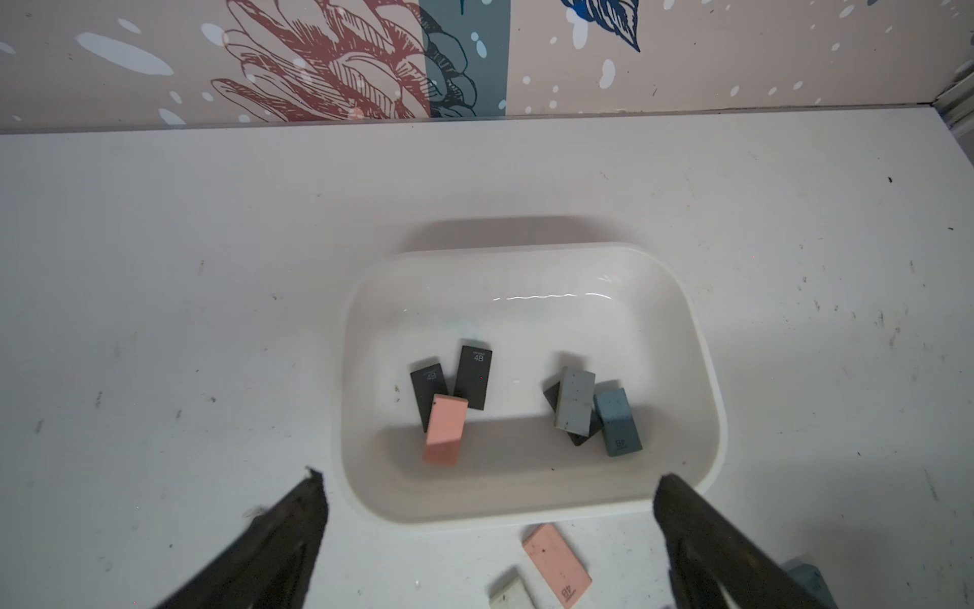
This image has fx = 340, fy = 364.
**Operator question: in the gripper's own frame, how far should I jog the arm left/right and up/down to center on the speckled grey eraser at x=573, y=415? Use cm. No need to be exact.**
right: 7, down: 10

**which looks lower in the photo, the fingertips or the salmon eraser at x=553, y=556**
the salmon eraser at x=553, y=556

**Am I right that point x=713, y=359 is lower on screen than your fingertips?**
no

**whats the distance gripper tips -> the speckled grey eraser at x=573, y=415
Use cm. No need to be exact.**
18

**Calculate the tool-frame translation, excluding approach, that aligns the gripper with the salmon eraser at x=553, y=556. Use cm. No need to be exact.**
right: 5, down: 17

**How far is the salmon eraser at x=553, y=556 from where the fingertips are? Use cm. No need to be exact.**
19

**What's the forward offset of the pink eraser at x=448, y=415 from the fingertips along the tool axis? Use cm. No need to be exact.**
12

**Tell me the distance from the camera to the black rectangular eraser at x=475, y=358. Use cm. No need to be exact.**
27

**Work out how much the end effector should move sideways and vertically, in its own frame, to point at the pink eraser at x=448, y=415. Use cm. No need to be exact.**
left: 3, down: 10

